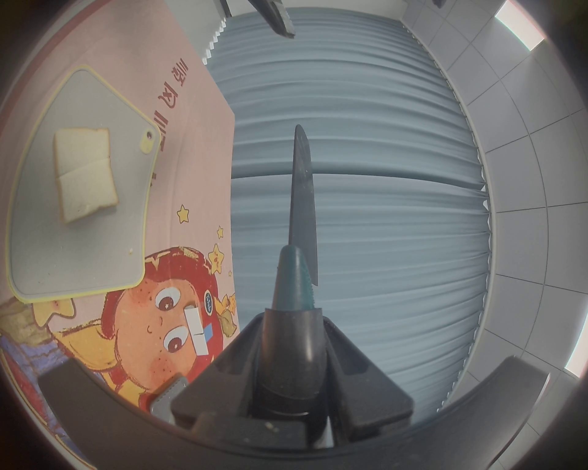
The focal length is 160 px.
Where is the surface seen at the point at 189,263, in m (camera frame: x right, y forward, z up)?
(-0.221, 0.296, -0.061)

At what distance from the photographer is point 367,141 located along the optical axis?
98.0cm

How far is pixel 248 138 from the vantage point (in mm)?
1032

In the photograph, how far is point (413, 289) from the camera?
0.985 metres

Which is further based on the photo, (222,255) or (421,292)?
(421,292)

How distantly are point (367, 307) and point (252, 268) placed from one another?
845 mm

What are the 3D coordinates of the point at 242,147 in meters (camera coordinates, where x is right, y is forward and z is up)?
(-0.365, 1.015, 0.625)

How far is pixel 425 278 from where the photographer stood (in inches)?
38.60

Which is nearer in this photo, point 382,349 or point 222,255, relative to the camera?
point 222,255

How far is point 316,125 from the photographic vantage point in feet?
3.317

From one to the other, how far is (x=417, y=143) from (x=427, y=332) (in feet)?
5.172

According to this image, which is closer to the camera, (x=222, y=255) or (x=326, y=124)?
(x=222, y=255)

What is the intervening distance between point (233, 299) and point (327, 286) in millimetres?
680

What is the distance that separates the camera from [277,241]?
3.363 feet

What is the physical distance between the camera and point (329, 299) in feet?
3.329

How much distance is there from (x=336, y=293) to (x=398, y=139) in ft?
4.088

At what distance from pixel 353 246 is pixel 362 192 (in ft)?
1.196

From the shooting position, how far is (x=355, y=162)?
3.223 feet

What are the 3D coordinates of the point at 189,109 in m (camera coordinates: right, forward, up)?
(-0.235, 0.258, 0.281)

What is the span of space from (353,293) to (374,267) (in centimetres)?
22.5

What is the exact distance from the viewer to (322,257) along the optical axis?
101.9 cm
